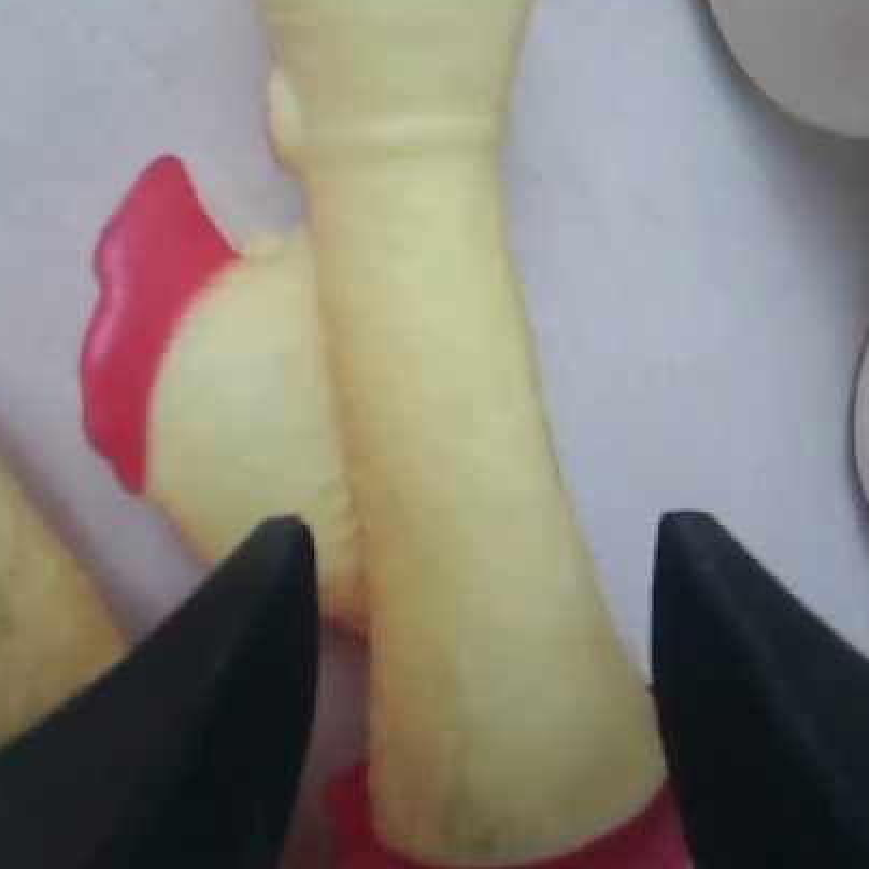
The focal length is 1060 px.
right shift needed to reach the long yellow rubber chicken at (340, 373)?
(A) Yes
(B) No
B
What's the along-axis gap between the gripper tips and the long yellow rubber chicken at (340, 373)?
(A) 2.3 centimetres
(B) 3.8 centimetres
A
